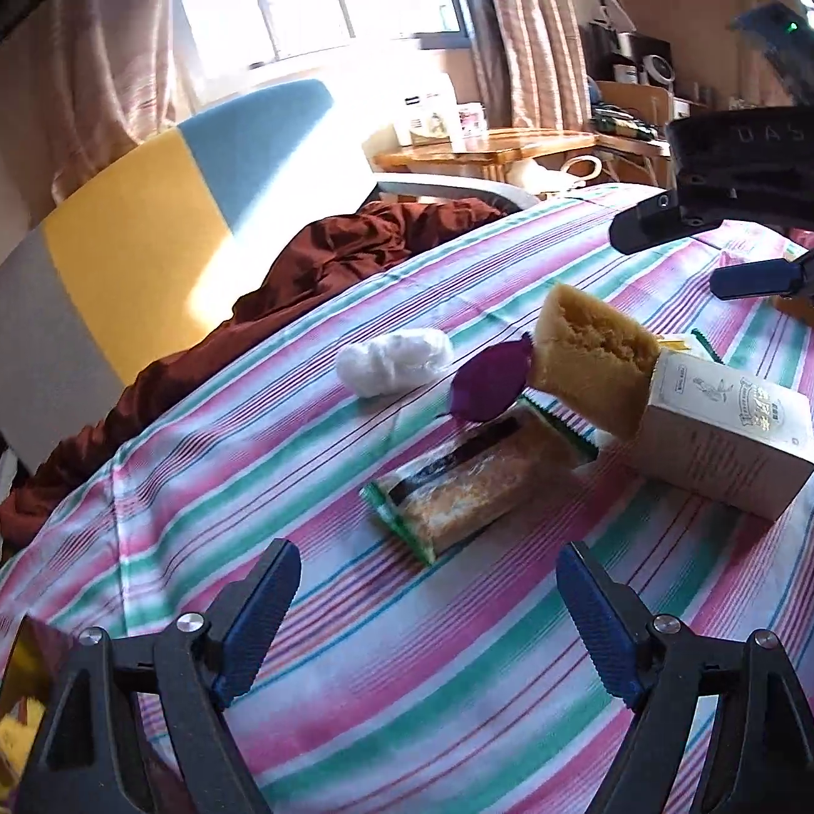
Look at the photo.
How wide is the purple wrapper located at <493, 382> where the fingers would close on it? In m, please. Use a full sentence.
A grasp on the purple wrapper located at <493, 382> requires a jaw opening of about 0.031 m.

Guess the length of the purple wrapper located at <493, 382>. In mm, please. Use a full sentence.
Measured along its longest side, the purple wrapper located at <493, 382> is about 52 mm.

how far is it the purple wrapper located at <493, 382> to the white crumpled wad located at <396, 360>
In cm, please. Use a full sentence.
The purple wrapper located at <493, 382> and the white crumpled wad located at <396, 360> are 7.9 cm apart.

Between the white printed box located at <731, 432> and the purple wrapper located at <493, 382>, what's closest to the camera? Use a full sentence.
Depth-wise, of the white printed box located at <731, 432> and the purple wrapper located at <493, 382>, the nearer is the white printed box.

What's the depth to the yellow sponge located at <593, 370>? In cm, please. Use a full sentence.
The distance from the camera to the yellow sponge located at <593, 370> is 17.2 cm.

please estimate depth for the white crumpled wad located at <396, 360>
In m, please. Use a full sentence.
Relative to the camera, the white crumpled wad located at <396, 360> sits at a depth of 0.244 m.

